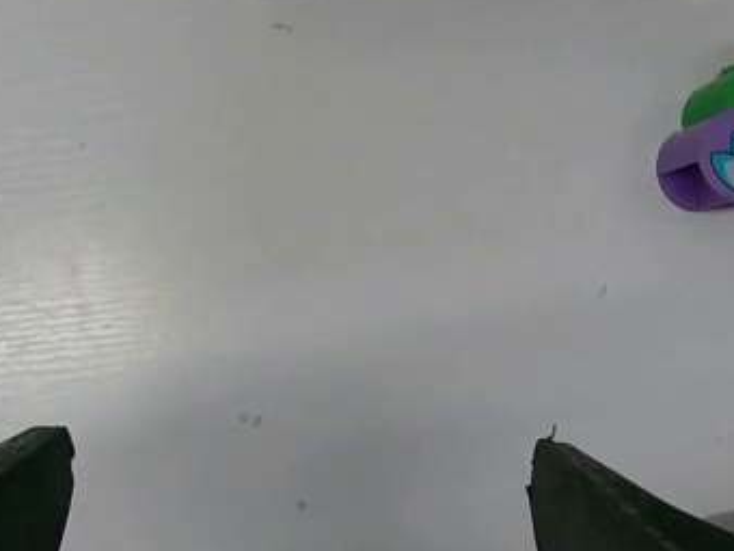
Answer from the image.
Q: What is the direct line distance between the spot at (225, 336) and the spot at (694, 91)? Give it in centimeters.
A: 24.0 centimetres
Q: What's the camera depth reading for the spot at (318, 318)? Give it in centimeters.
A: 34.8 centimetres
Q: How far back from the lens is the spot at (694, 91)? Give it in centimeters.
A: 40.1 centimetres
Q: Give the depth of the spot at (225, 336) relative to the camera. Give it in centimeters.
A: 33.8 centimetres
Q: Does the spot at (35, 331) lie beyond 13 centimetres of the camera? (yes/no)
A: yes
